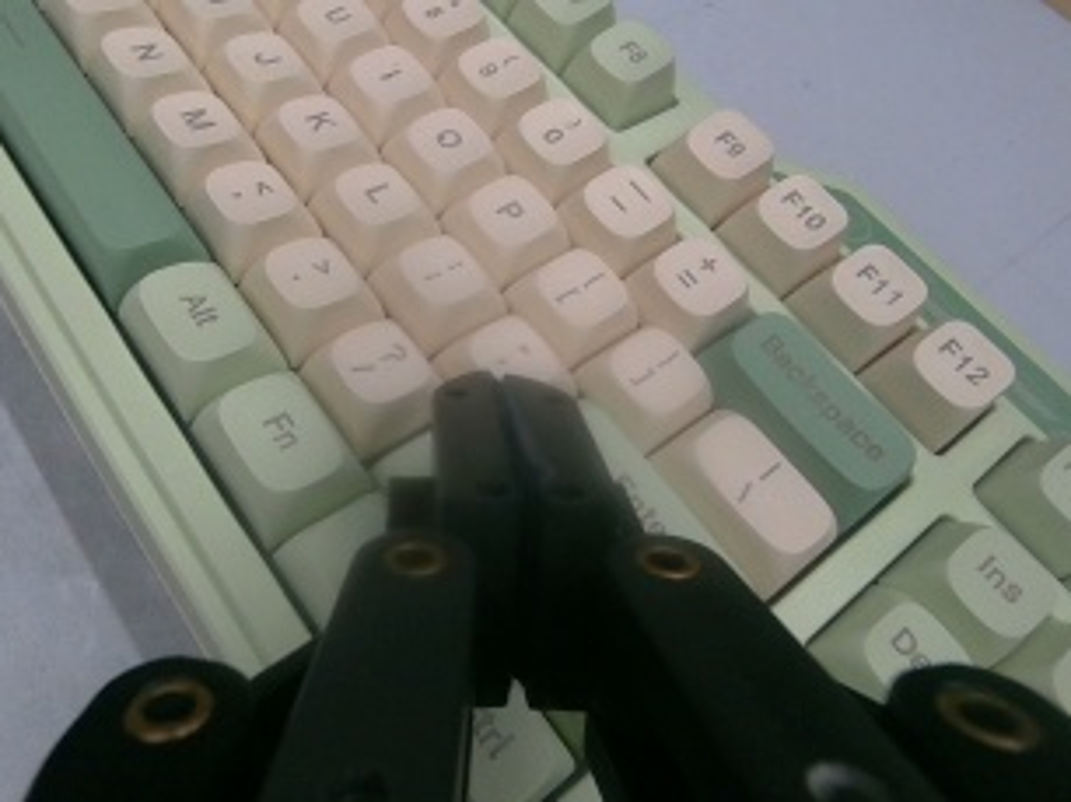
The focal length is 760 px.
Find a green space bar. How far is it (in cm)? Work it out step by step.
Location: (103, 194)
Endpoints: (15, 161), (103, 103)
Size in the image = sqrt((103 - 15)^2 + (161 - 103)^2) = 105 px
True size: about 1.8 cm
Distance = focal length * true size / size in the image = 760 * 1.8 / 105 = 13.0 cm
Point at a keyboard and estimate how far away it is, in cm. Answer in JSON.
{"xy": [313, 204], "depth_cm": 13.1}
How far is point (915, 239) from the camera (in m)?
0.153
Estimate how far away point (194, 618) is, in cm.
10.5
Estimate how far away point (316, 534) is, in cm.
10.1
